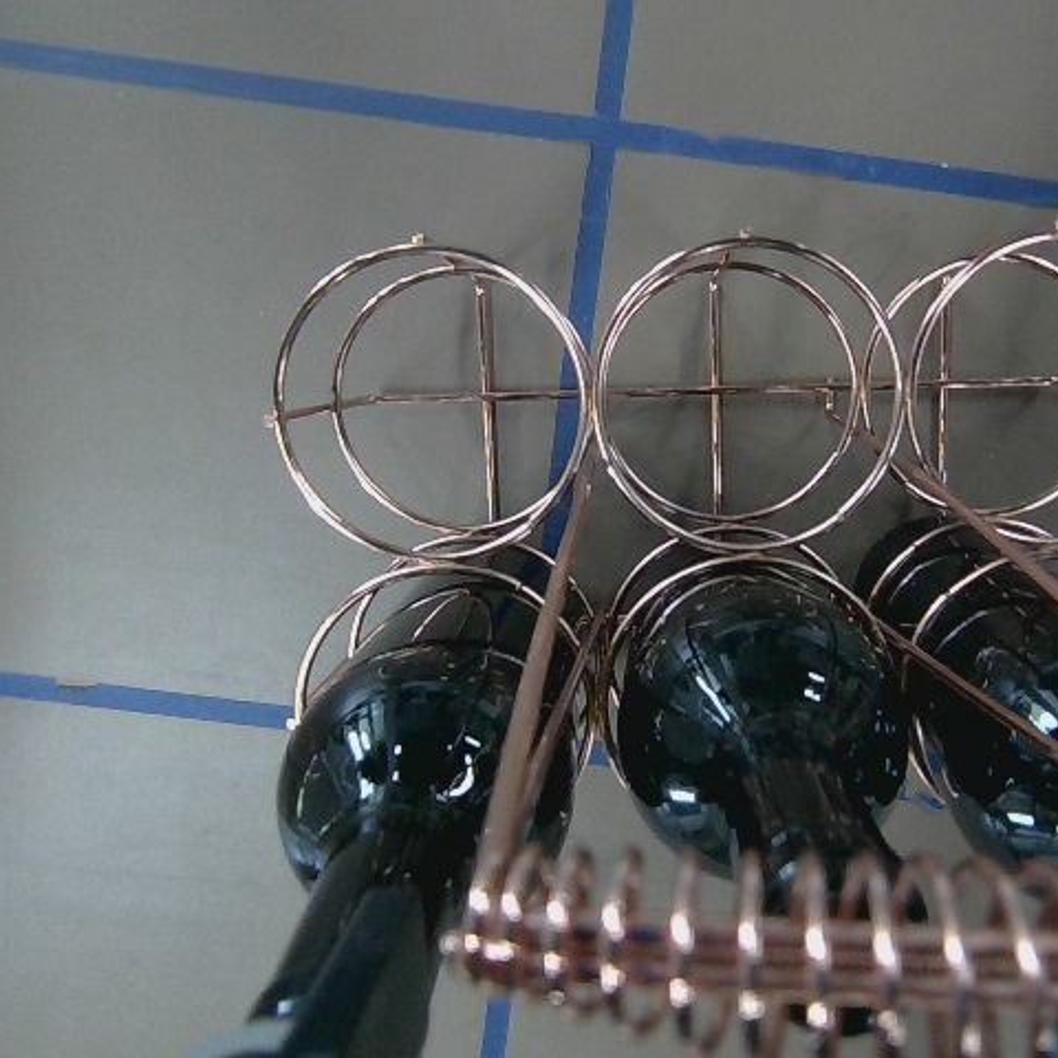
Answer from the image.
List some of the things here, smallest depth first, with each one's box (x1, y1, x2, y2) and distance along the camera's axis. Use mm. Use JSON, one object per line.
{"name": "dark glass bottle", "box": [251, 571, 577, 1056], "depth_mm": 227}
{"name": "dark glass bottle", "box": [613, 560, 908, 913], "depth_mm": 227}

